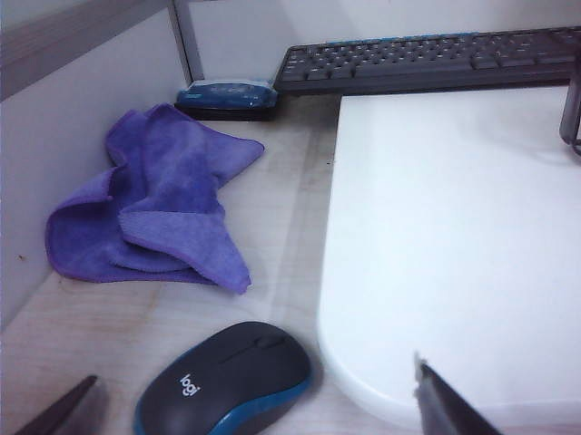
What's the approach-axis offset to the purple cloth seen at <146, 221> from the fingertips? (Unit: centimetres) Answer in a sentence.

To be level with the purple cloth seen at <146, 221>, the gripper must still advance 20 centimetres.

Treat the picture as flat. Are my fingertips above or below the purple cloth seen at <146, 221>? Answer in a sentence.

The fingertips appear below the purple cloth seen at <146, 221> in the picture.

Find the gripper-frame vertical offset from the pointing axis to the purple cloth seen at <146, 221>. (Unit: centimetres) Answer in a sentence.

The gripper's vertical error to the purple cloth seen at <146, 221>, expressed in its own frame, is 7 centimetres down.

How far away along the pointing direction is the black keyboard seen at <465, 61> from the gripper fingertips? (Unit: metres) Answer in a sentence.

The black keyboard seen at <465, 61> lies ahead of the gripper tips, along the gripper axis, by 0.37 metres.

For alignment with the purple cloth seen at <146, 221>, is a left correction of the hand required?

Yes

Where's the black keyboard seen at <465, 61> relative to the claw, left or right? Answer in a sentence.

The lateral correction needed for the black keyboard seen at <465, 61> is to the right.

